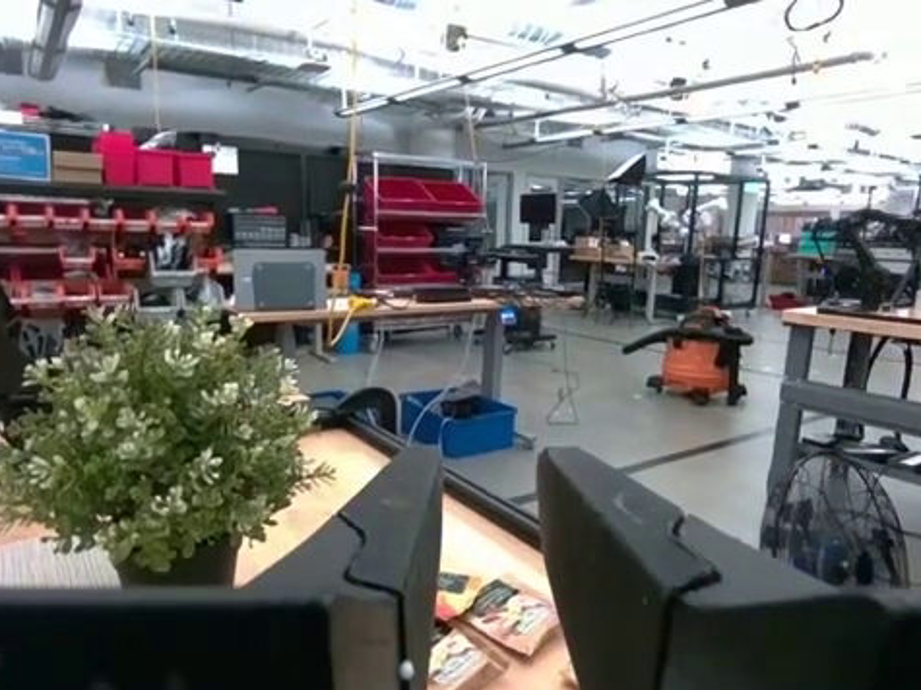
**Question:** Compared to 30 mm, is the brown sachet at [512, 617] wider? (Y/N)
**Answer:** Y

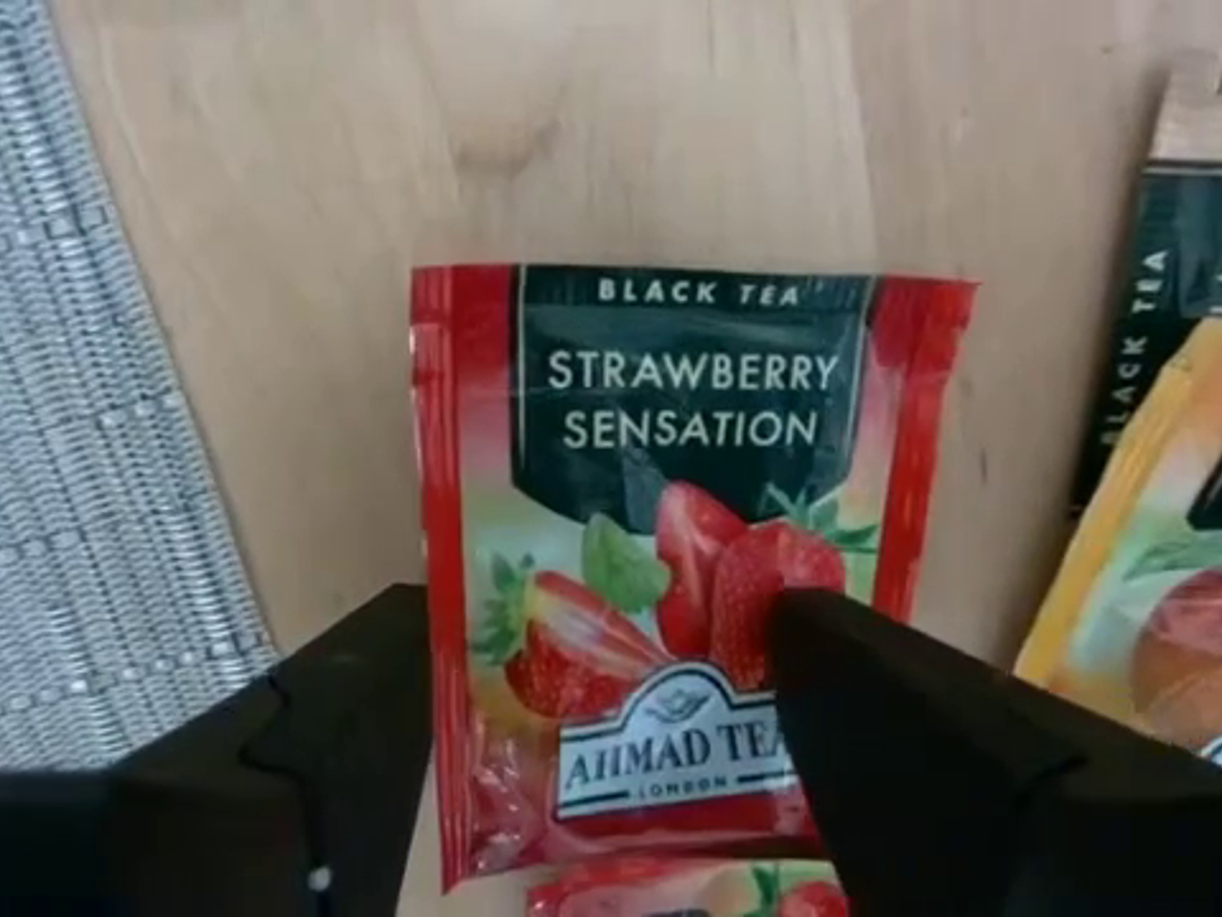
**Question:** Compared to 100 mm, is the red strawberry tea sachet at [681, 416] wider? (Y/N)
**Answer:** N

